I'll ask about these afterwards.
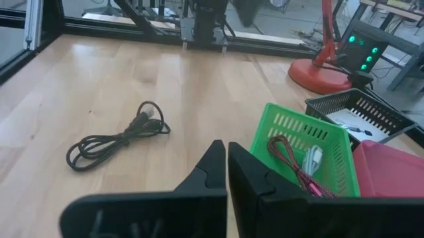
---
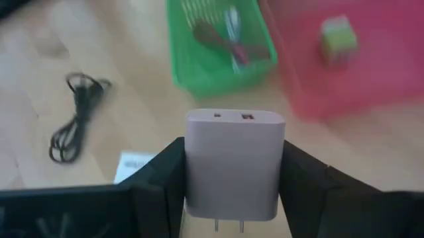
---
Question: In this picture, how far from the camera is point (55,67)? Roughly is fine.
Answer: 36cm from the camera.

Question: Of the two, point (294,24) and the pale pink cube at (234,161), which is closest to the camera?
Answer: The pale pink cube at (234,161), it seems.

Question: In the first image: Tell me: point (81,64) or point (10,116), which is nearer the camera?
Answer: Point (10,116), it seems.

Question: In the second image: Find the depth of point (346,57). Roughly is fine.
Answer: 26cm from the camera.

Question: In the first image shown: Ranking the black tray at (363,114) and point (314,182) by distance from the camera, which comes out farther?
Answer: The farther one is the black tray at (363,114).

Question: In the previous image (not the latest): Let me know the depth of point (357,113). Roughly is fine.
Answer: Estimated at 41cm.

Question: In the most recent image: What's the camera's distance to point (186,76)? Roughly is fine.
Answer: Roughly 28cm from the viewpoint.

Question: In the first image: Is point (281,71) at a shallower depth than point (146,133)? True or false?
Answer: False.

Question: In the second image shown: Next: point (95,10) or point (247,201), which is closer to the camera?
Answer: Point (247,201) is closer to the camera.

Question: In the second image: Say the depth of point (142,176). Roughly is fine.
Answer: 6cm.

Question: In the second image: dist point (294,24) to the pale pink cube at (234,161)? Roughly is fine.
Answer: Around 29cm, point to point.

